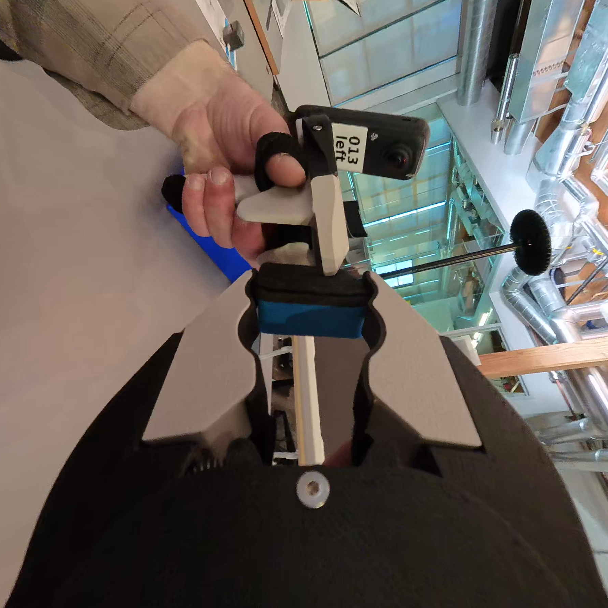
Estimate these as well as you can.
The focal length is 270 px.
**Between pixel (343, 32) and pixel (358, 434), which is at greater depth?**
pixel (343, 32)

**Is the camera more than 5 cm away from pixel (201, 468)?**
yep

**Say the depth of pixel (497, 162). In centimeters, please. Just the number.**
335

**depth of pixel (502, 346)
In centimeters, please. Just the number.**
374

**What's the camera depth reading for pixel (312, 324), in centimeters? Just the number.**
12

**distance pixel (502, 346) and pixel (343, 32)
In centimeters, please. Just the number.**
499

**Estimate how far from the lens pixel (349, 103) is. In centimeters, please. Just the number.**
453

